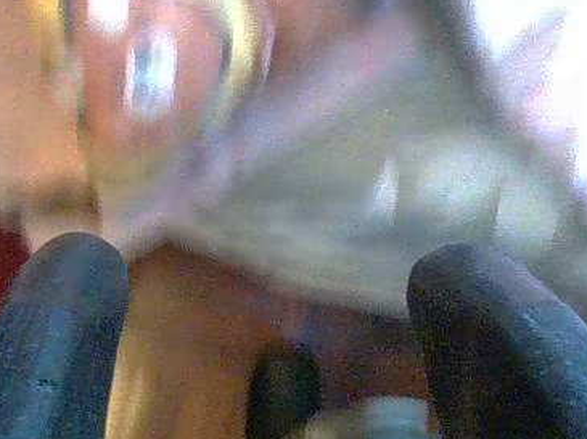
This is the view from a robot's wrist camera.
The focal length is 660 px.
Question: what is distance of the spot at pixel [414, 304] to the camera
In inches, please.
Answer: I'd estimate 4.1 in.

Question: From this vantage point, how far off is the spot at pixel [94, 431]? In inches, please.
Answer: Close to 2.9 in.

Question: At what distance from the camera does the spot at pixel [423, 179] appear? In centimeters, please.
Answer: Estimated at 28.2 cm.

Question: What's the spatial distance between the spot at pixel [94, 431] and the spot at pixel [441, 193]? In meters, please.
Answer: Somewhere around 0.236 m.

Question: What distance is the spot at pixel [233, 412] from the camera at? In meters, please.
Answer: It's about 0.627 m away.

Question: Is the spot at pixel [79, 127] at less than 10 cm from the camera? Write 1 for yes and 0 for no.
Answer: 0

